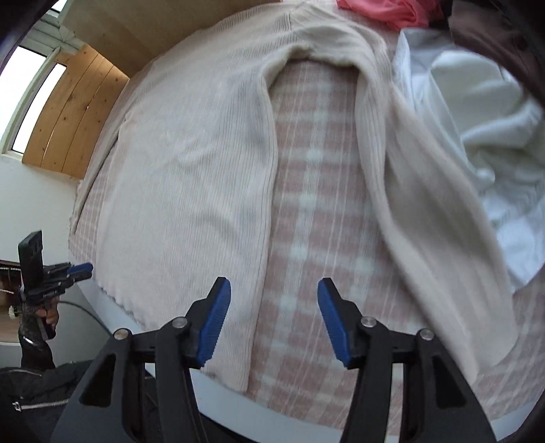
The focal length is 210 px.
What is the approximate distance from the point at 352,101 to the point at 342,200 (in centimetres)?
8.7

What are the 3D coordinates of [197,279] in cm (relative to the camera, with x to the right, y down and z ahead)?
(-7.0, 4.9, 18.1)

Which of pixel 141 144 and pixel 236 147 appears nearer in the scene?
pixel 236 147

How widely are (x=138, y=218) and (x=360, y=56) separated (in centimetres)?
32.0

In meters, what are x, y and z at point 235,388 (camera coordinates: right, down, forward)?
(-0.035, 0.151, 0.151)

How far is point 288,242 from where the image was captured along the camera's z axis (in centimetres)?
15.1

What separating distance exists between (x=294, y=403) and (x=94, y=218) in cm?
51.3

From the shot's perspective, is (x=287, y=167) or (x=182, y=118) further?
(x=182, y=118)

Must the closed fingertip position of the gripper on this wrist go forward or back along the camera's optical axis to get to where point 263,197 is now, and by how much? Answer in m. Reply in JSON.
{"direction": "forward", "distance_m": 0.032}

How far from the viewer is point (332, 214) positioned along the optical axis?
0.470ft

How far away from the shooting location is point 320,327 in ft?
0.445

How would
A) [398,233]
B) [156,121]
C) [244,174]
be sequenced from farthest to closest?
[156,121]
[244,174]
[398,233]

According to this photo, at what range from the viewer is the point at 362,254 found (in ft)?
0.434

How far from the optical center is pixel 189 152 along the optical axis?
21.0 centimetres

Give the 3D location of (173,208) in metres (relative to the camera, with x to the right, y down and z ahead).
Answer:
(-0.108, -0.020, 0.208)

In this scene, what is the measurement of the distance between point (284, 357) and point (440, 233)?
145 mm

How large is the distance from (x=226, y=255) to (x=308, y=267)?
6.9 centimetres

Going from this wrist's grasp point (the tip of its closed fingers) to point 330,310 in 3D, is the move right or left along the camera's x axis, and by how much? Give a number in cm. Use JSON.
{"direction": "right", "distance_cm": 2.7}

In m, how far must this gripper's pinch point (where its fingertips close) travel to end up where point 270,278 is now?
0.023

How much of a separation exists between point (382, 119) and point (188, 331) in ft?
0.584

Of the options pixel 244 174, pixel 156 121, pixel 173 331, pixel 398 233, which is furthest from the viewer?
pixel 156 121

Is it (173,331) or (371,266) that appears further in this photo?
(371,266)

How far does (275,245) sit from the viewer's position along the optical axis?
154 mm

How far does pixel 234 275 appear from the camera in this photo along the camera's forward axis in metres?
0.164

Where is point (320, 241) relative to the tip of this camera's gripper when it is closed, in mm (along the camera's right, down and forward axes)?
(32, -26, 15)

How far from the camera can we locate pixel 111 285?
0.269 m

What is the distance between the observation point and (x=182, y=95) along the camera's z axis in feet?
0.807
